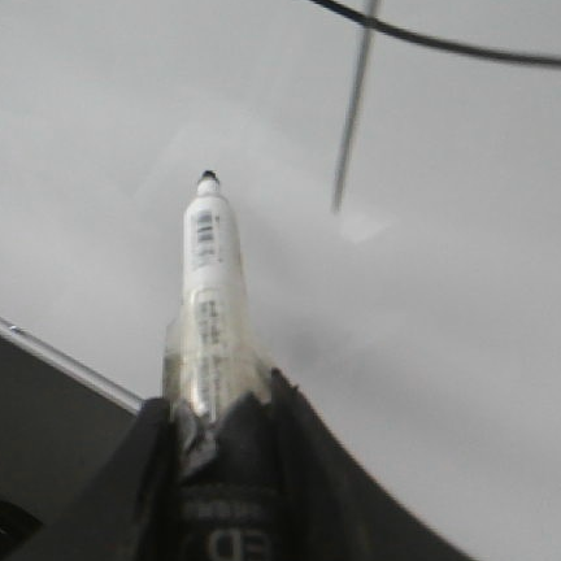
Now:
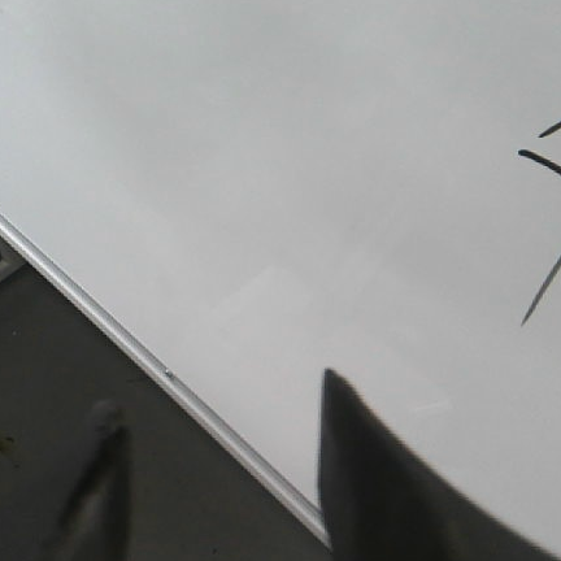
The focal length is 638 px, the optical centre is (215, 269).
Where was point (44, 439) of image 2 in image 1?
[7, 361]
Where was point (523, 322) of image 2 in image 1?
[328, 204]
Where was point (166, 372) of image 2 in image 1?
[12, 327]
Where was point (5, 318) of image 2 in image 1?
out of view
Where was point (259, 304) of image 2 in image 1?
[60, 236]
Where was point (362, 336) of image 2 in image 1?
[173, 252]
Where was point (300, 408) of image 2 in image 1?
[146, 337]
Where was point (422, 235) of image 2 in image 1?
[187, 120]
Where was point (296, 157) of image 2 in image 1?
[16, 50]
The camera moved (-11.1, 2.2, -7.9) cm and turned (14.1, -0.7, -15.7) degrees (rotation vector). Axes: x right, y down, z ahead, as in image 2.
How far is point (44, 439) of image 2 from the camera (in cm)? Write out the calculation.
Match in image 1: (7, 361)
Lens distortion: small
Corrected for the turn = (7, 361) rotated by (-14.1, 0.7, 15.7) degrees = (-36, 464)
Disparity in x = -36 - 44 = -80 px
Pixels from centre = -36 - 215 = -251 px
Depth = (focal length * move right - pixels from centre * move ahead) / disparity = (638 * (-11.1) - (-251) * (-7.9)) / (-80) = (-7081.8 - 1982.9) / (-80) = -9064.7 / (-80) = 113.3 cm
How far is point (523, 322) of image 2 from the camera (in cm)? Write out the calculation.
Match in image 1: (328, 204)
Lens distortion: small
Corrected for the turn = (328, 204) rotated by (-14.1, 0.7, 15.7) degrees = (329, 395)
Disparity in x = 329 - 523 = -194 px
Pixels from centre = 329 - 215 = 114 px
Depth = (focal length * move right - pixels from centre * move ahead) / disparity = (638 * (-11.1) - 114 * (-7.9)) / (-194) = (-7081.8 - (-900.6)) / (-194) = -6181.2 / (-194) = 31.9 cm
